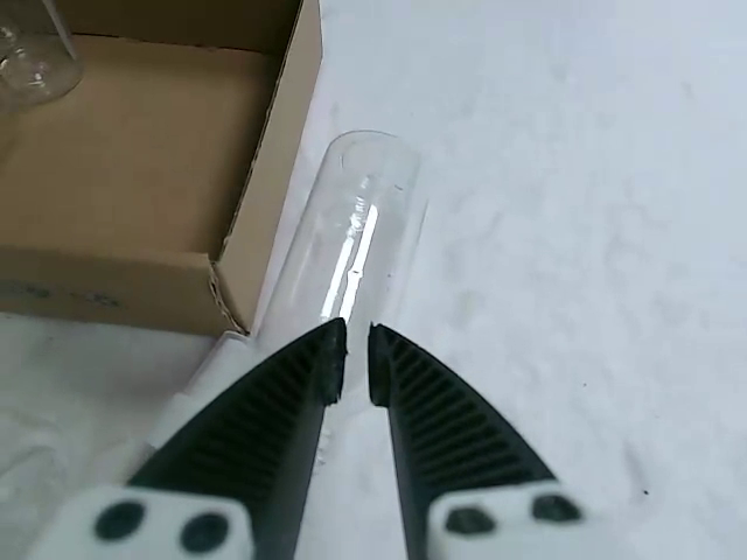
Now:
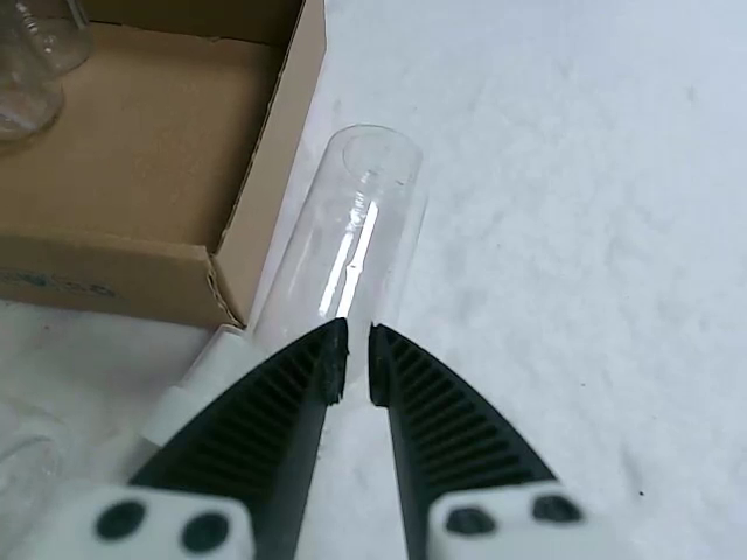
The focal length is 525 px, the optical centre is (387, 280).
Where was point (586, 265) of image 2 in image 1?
[585, 265]
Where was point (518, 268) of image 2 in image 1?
[518, 270]
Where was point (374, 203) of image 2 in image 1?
[373, 207]
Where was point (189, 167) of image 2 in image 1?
[189, 175]
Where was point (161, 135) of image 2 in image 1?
[160, 145]
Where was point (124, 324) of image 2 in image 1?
[127, 333]
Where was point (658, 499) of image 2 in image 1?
[661, 497]
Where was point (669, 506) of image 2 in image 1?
[672, 504]
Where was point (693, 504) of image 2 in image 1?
[696, 501]
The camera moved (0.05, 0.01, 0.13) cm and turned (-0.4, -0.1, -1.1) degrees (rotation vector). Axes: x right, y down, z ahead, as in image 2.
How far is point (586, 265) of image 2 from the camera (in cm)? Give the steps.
Match in image 1: (585, 265)
Lens distortion: small
Corrected for the turn = (585, 265) rotated by (0.4, 0.1, 1.1) degrees = (586, 265)
Disparity in x = 586 - 586 = 0 px, too small to triangulate
Estimated depth ≈ 20.0 cm
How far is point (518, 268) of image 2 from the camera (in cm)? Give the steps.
Match in image 1: (518, 270)
Lens distortion: small
Corrected for the turn = (518, 270) rotated by (0.4, 0.1, 1.1) degrees = (519, 269)
Disparity in x = 519 - 518 = 1 px, too small to triangulate
Estimated depth ≈ 19.9 cm
